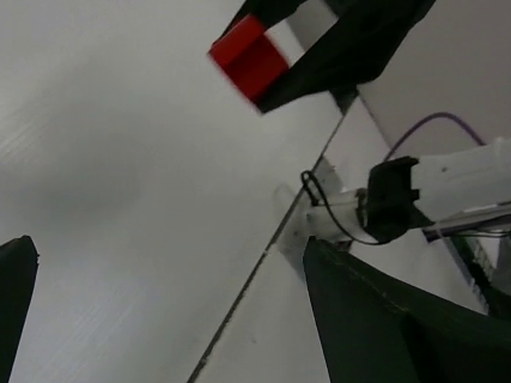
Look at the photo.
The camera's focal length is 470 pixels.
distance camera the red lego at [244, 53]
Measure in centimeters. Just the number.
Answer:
25.5
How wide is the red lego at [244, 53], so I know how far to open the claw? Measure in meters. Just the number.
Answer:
0.030
